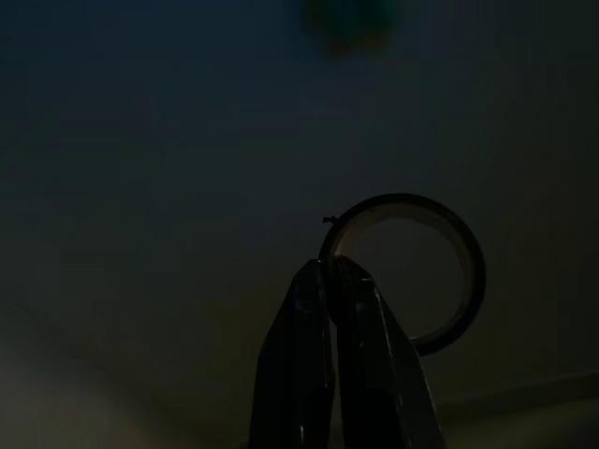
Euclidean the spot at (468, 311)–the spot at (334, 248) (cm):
4.1
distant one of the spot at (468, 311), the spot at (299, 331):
spot at (468, 311)
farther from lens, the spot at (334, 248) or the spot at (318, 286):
spot at (334, 248)
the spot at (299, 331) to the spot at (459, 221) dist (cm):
6.0
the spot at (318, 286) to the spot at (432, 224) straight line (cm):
4.4
